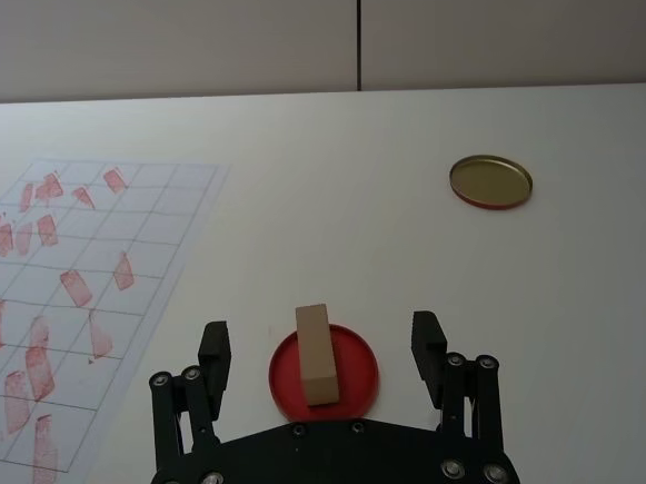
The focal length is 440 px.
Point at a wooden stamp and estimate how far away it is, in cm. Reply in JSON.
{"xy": [316, 356], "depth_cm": 23.3}
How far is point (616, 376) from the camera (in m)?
0.252
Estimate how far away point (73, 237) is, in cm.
36.0
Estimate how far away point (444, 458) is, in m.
0.103
